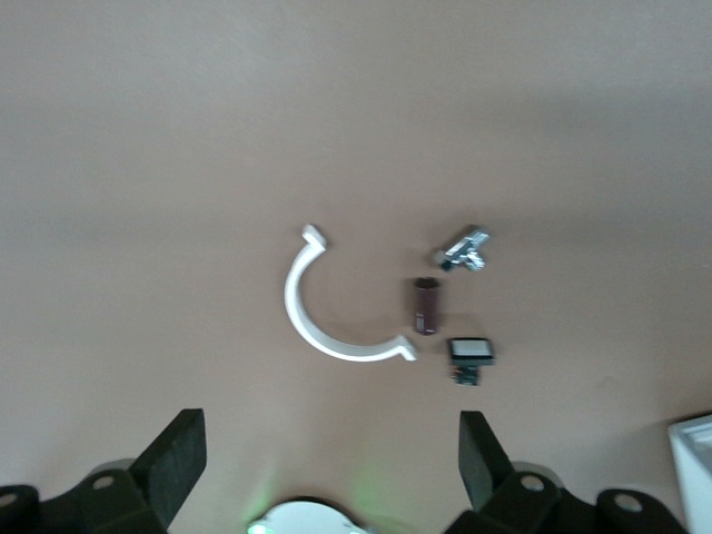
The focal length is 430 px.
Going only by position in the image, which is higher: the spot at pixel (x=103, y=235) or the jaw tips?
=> the spot at pixel (x=103, y=235)
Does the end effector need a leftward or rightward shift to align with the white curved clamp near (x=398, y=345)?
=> right
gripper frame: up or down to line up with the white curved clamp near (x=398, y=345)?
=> down
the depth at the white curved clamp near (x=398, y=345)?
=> 51.2 centimetres
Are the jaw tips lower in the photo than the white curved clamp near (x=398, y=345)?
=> yes
